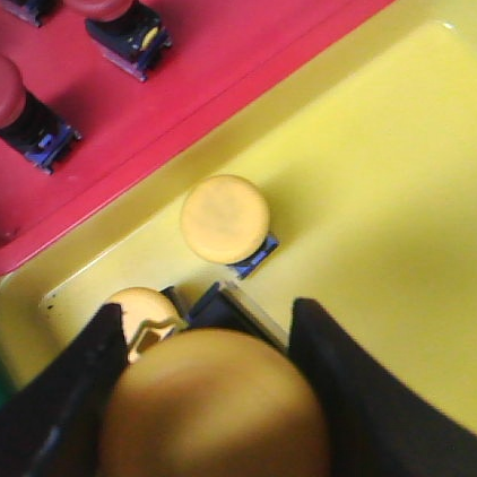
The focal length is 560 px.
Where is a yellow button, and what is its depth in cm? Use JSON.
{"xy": [216, 410], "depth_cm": 8.7}
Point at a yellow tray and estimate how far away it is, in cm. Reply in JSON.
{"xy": [414, 184], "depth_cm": 29.7}
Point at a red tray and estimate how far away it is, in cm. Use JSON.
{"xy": [278, 2], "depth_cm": 33.3}
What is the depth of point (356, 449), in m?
0.072
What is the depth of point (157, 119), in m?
0.326
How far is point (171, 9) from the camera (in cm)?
34.2
